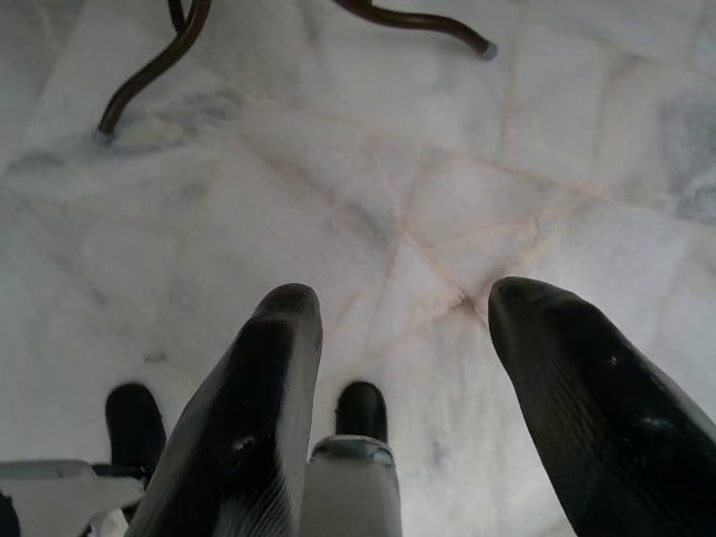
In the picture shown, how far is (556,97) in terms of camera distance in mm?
733

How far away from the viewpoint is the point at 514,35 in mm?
759

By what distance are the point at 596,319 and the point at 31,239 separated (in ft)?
2.720

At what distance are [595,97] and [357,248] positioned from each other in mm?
467

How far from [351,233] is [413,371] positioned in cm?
22.5

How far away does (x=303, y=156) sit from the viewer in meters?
0.714

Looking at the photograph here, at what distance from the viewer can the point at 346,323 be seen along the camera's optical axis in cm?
66.6

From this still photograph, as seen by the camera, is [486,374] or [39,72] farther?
[39,72]

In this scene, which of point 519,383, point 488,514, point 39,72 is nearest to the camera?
point 519,383

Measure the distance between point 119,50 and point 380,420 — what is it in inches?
30.45

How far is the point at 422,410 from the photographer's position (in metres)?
0.641

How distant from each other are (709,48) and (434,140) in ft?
1.691

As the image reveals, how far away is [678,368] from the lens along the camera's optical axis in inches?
25.65

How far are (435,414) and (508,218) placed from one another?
0.313 metres

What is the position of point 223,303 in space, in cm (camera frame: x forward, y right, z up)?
(67.2, -20.2, -5.7)

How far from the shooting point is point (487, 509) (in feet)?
2.024

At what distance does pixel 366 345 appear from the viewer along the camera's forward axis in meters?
0.659

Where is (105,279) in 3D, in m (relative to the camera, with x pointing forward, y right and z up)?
(0.681, -0.384, -0.021)

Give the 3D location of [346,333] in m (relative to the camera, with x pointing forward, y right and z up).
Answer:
(0.663, -0.018, -0.101)

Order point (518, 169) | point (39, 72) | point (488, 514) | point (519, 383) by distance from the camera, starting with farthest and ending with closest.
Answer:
point (39, 72), point (518, 169), point (488, 514), point (519, 383)

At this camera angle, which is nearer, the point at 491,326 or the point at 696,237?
the point at 491,326

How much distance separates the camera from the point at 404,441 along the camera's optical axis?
634mm

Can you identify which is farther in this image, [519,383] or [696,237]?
[696,237]
